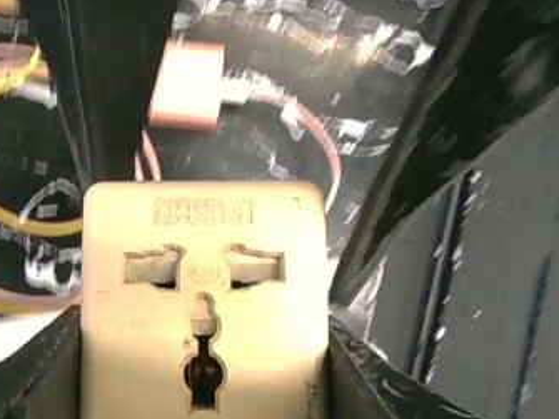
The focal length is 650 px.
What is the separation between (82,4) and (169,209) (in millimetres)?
39

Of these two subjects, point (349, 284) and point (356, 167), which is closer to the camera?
point (349, 284)

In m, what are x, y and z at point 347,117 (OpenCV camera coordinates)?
(0.041, -0.056, 0.407)

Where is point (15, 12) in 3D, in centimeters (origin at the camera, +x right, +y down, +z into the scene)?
(-15.2, -11.3, 36.7)

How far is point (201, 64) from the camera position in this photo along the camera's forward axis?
36.1 centimetres

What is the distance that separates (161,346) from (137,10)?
0.216 ft

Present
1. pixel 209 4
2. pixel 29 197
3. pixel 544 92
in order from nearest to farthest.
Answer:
1. pixel 544 92
2. pixel 29 197
3. pixel 209 4

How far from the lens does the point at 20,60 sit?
363 mm

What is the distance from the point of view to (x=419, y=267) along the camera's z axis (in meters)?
0.412

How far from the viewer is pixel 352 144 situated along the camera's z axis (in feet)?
1.331

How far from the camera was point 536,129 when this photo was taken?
0.433 m

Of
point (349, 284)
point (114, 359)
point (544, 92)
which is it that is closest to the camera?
point (544, 92)

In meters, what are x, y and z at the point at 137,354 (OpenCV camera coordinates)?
(-0.026, 0.027, 0.117)

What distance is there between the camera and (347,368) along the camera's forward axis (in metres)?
0.115

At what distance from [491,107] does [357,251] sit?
4.3 centimetres

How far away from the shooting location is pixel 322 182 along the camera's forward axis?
15.68 inches

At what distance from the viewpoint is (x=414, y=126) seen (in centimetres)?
10.5

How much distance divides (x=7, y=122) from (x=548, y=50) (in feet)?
1.089

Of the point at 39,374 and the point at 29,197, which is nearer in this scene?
the point at 39,374

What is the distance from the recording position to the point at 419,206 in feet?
0.385

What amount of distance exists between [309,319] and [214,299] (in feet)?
0.059

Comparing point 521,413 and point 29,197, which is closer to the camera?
point 29,197

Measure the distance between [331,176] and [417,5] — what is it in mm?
126
